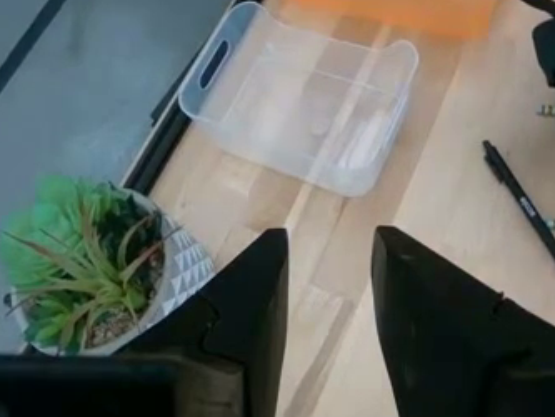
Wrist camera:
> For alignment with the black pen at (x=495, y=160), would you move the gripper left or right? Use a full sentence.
Measured against the claw, the black pen at (x=495, y=160) lies right.
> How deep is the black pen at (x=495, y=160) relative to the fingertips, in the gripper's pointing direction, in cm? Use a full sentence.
In the pointing direction, the distance still to close between the jaws and the black pen at (x=495, y=160) is 37.1 centimetres.
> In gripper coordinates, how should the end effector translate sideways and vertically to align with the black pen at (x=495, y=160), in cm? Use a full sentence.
The in-plane displacement from the gripper axis to the black pen at (x=495, y=160) amounts to 18.8 centimetres right and 11.5 centimetres down.
